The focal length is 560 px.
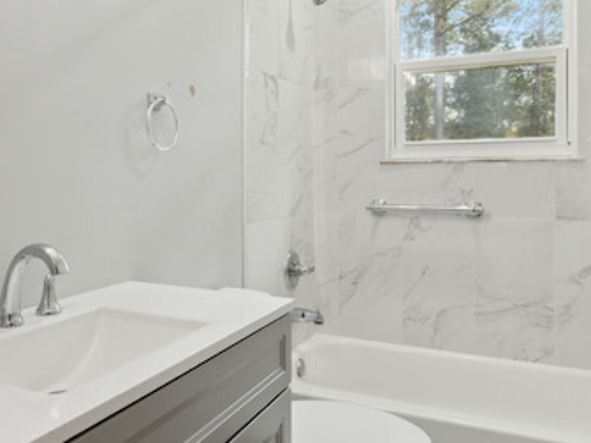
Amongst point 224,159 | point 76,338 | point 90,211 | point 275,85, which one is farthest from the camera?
point 275,85

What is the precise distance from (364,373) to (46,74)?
201cm

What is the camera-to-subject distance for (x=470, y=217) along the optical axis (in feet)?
8.46

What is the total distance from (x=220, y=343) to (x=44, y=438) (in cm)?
40

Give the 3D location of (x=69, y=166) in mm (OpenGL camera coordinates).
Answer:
(-527, 129, -1252)

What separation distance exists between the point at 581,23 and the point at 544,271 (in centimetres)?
100

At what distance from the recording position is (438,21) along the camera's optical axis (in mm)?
2675

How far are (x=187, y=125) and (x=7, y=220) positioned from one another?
75cm

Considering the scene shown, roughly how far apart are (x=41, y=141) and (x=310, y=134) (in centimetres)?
172

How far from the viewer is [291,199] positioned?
2543 millimetres

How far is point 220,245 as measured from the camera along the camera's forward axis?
1961mm

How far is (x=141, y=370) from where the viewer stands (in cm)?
78

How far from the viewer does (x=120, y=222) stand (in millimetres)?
1429

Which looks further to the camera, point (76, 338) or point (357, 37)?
point (357, 37)

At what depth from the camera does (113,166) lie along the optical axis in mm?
1397

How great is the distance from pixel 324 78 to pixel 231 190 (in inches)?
41.0

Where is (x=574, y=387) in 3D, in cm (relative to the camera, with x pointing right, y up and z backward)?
(107, -65, -242)

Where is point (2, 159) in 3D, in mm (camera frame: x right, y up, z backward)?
(-592, 126, -1070)

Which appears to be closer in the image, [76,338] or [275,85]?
[76,338]

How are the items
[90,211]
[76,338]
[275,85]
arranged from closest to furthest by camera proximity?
1. [76,338]
2. [90,211]
3. [275,85]

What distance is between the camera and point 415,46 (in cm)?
271

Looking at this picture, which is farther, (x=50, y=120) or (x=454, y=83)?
(x=454, y=83)

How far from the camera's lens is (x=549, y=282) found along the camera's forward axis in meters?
2.49
